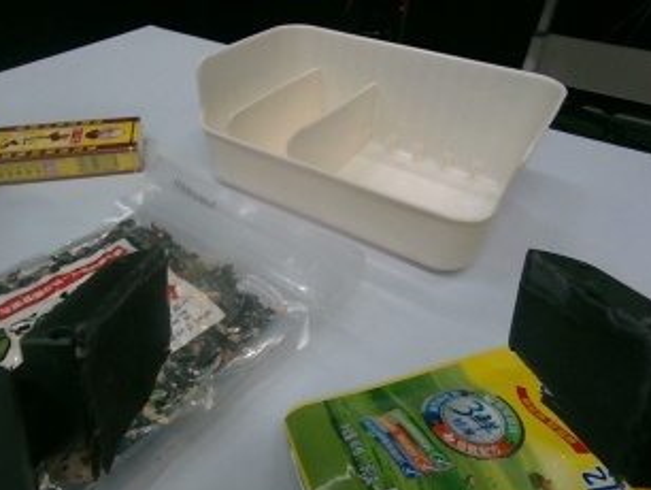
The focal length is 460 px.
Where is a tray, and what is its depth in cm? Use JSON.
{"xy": [439, 241], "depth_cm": 27.9}
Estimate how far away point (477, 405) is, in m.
0.209
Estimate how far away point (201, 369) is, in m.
0.225
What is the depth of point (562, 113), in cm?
182.0
